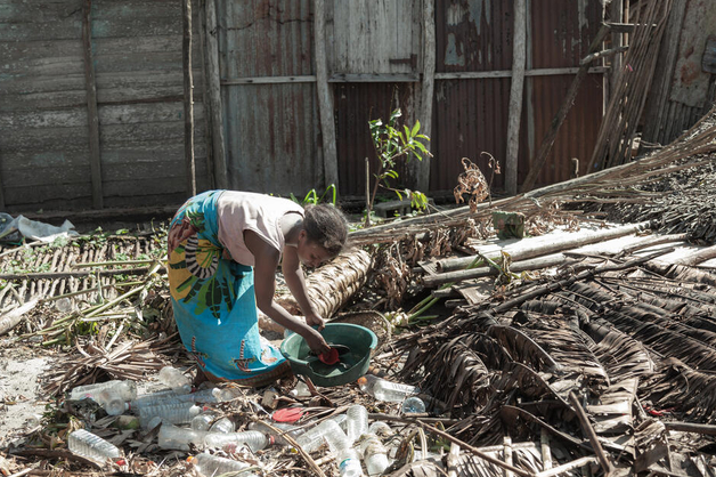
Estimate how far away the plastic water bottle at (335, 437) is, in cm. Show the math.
Endpoints: (325, 420), (346, 457)
Actual span ≈ 19.5 cm
Span in pixels = √((346 - 325)² + (457 - 420)²) = 43 px
Focal length ≈ 780 px
Depth = focal length · actual span / span in pixels = 780 · 19.5 / 43 = 353.7 cm
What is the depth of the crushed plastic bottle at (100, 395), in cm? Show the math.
Endpoints: (67, 399), (136, 397)
Actual span ≈ 36.9 cm
Span in pixels = √((136 - 67)² + (399 - 397)²) = 69 px
Depth = focal length · actual span / span in pixels = 780 · 36.9 / 69 = 417.1 cm
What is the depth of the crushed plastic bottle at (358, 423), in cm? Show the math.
Endpoints: (354, 404), (355, 442)
Actual span ≈ 18.3 cm
Span in pixels = √((355 - 354)² + (442 - 404)²) = 38 px
Depth = focal length · actual span / span in pixels = 780 · 18.3 / 38 = 375.6 cm
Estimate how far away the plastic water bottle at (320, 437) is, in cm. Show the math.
Endpoints: (300, 446), (340, 425)
Actual span ≈ 21.0 cm
Span in pixels = √((340 - 300)² + (446 - 425)²) = 45 px
Depth = focal length · actual span / span in pixels = 780 · 21.0 / 45 = 364.0 cm
